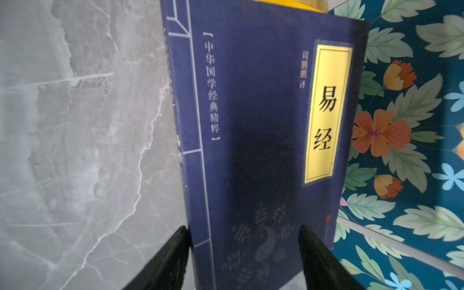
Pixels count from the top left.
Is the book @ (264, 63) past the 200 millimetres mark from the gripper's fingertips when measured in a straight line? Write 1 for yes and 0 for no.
0
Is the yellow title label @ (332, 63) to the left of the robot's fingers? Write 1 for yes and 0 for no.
0
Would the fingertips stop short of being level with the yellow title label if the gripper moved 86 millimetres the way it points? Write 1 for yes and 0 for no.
0
